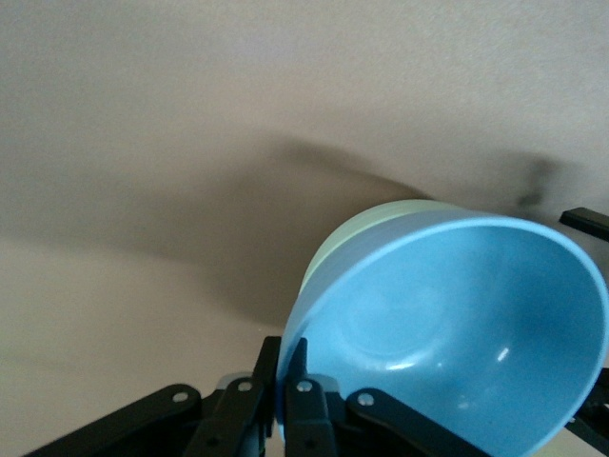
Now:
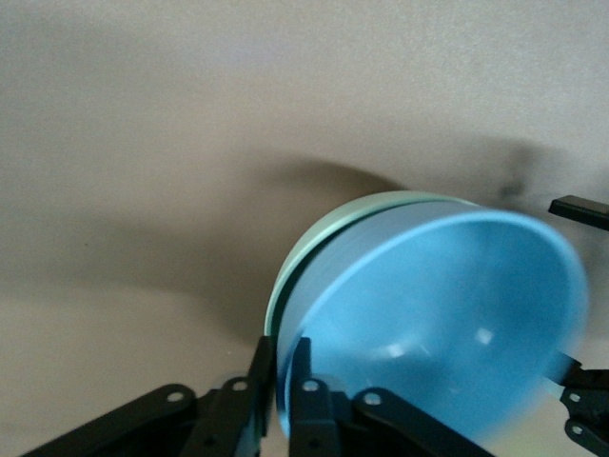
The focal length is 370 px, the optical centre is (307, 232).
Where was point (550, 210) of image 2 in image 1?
[561, 221]
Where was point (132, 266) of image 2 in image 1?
[176, 246]
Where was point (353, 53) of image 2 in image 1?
[387, 68]
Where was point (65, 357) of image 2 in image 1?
[112, 322]
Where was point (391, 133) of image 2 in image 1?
[417, 141]
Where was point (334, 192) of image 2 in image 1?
[361, 192]
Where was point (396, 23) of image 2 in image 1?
[428, 41]
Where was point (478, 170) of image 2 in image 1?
[496, 179]
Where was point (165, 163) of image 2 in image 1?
[211, 157]
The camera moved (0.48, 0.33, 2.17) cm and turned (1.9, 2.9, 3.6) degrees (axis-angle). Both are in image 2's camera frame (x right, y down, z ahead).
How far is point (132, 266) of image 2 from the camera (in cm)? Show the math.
Match in image 1: (176, 246)
Lens distortion: small
Corrected for the turn = (176, 246) rotated by (-1.9, -2.9, -3.6) degrees = (156, 268)
Disparity in x = 156 - 132 = 24 px
Pixels from centre = 156 - 307 = -151 px
Depth = (focal length × move right - pixels from centre × move ahead) / disparity = (370 × 0.48 - (-151) × 2.17) / 24 = (177.6 - (-327.67)) / 24 = 505.27 / 24 = 21.1 cm
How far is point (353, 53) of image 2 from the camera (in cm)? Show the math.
Match in image 1: (387, 68)
Lens distortion: small
Corrected for the turn = (387, 68) rotated by (-1.9, -2.9, -3.6) degrees = (357, 80)
Disparity in y = 80 - 53 = 27 px
Pixels from centre = 80 - 232 = -152 px
Depth = (focal length × move down - pixels from centre × move ahead) / disparity = (370 × 0.33 - (-152) × 2.17) / 27 = (122.1 - (-329.84)) / 27 = 451.94 / 27 = 16.7 cm
